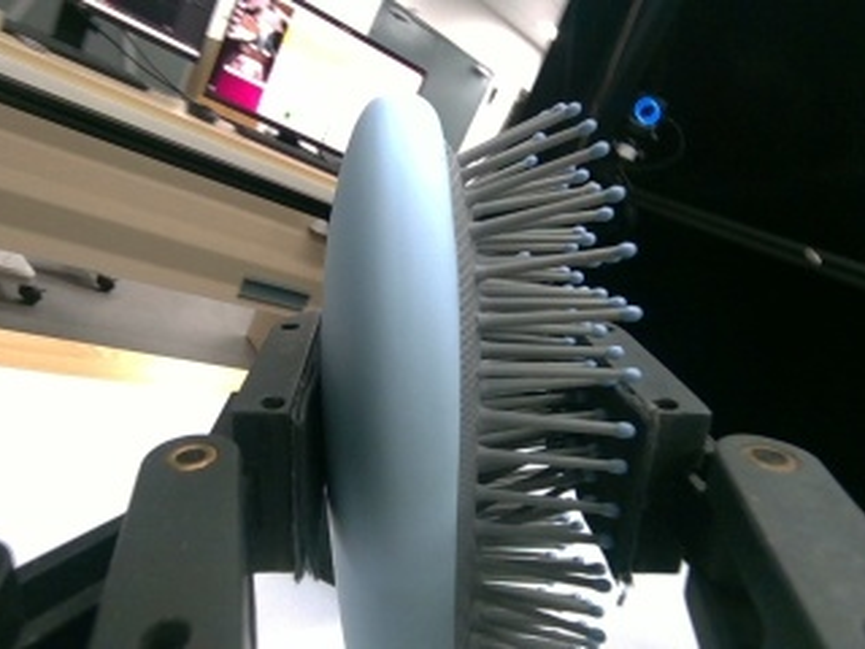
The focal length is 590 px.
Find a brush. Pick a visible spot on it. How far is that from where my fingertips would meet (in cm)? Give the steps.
Where the fingertips would meet: at (432, 363), depth: about 11.4 cm
Brush: at (479, 439), depth: about 8.5 cm
Forward = object depth - fingertip depth = 8.5 - 11.4 = -2.9 cm
Right of the fingertips: about 0.4 cm
Down from the fingertips: about 0.9 cm
Straight-line distance = sqrt(forward^2 + right^2 + down^2) = sqrt((-2.9)^2 + 0.4^2 + 0.9^2) = 3.1 cm
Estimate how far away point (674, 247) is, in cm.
142.2
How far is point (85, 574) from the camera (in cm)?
6.6
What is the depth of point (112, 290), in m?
2.175
